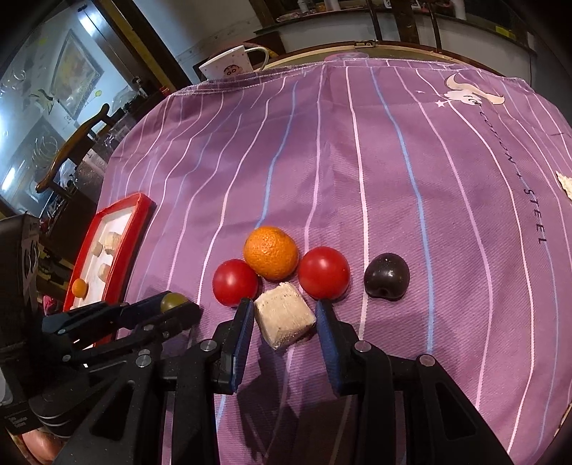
Check if the spot at (x=202, y=220) is closer to camera than the red tomato @ (x=235, y=282). (yes/no) -> no
Distance of the orange @ (x=271, y=252) from the lens (cm)? No need to be exact. -> 13 centimeters
In this picture, how far from the camera is the spot at (x=222, y=222) (cm)? No need to be exact. -> 20 centimeters
i need the depth for the beige block @ (x=285, y=314)
(in cm) No need to be exact. -> 11 centimeters
Compute the depth of the dark plum @ (x=386, y=281) in camera coordinates. (in cm) No need to be exact. -> 11 centimeters
